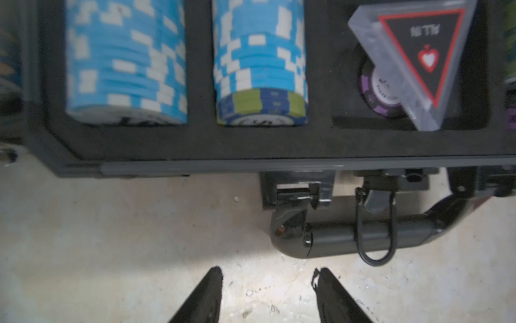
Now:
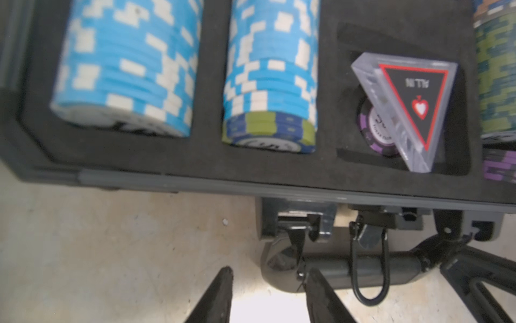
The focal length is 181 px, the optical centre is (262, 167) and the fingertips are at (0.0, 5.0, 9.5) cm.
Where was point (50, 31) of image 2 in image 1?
[54, 41]
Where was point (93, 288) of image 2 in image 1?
[133, 261]
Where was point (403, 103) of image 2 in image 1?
[407, 57]
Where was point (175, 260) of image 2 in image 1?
[196, 235]
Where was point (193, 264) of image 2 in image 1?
[212, 237]
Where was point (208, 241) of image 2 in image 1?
[222, 216]
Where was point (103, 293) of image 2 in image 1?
[141, 265]
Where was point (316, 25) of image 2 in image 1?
out of view
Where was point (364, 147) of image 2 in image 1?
[365, 111]
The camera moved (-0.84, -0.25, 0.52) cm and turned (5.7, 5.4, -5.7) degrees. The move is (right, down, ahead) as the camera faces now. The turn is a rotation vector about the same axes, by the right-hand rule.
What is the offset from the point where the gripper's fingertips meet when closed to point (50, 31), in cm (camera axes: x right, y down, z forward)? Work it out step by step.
Same point in image 1: (54, 41)
Lens distortion: small
Corrected for the turn = (54, 41) rotated by (-5.7, -5.4, 5.7) degrees = (41, 32)
Parallax in x = 41 − 50 = -9 px, too small to triangulate
Depth by eye ≈ 6.3 cm
Right of the camera ≈ -7.4 cm
Down from the camera ≈ -4.4 cm
Offset = (right, down, depth) − fingertips = (-7.4, -4.4, 6.3) − (0.0, 5.0, 9.5) = (-7.4, -9.4, -3.2) cm
Would closing now pinch that exact spot? no
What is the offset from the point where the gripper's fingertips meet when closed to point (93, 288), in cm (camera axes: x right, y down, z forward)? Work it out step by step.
Same point in image 1: (133, 261)
Lens distortion: small
Corrected for the turn = (133, 261) rotated by (-5.7, -5.4, 5.7) degrees = (85, 278)
Parallax in y = 278 − 288 = -10 px
Pixels from centre = 278 − 167 = 111 px
Depth = (focal length × move down − pixels from centre × move ahead) / parallax = (181 × (-0.25) − 111 × 0.52) / (-10) = (-45.25 − 57.72) / (-10) = -102.97 / (-10) = 10.3 cm
Right of the camera ≈ -9.7 cm
Down from the camera ≈ 6.4 cm
Offset = (right, down, depth) − fingertips = (-9.7, 6.4, 10.3) − (0.0, 5.0, 9.5) = (-9.7, 1.4, 0.8) cm
Would closing now pinch that exact spot? no
